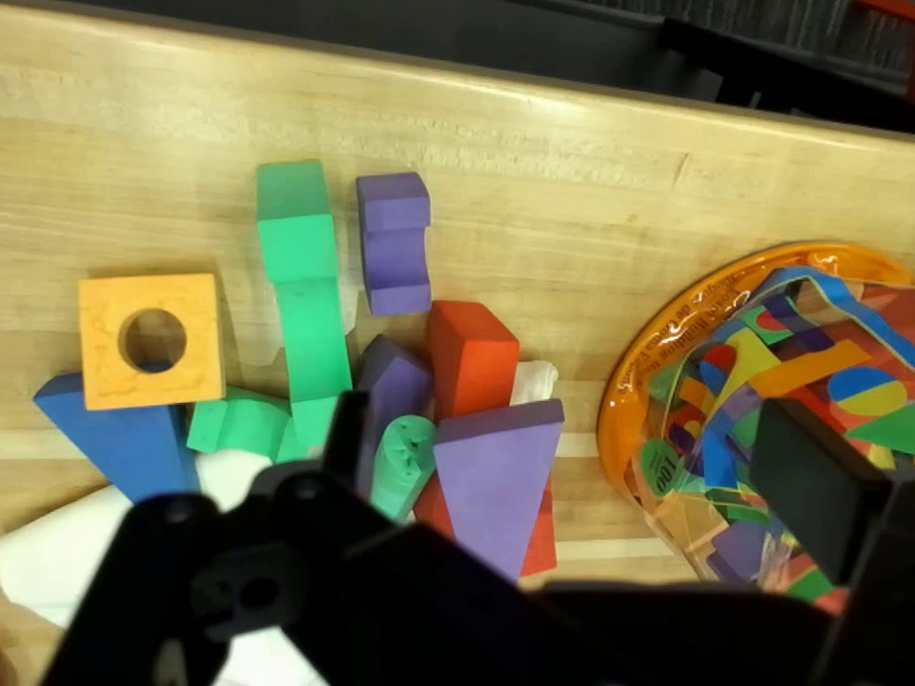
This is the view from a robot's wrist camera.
**Question:** i wonder if the yellow block at pixel column 113, row 298 is wider than 4 centimeters
True or false?
**Answer:** true

**Question:** Depth estimate for the yellow block at pixel column 113, row 298, please. Answer in centimetres.
**Answer:** 39.6 centimeters

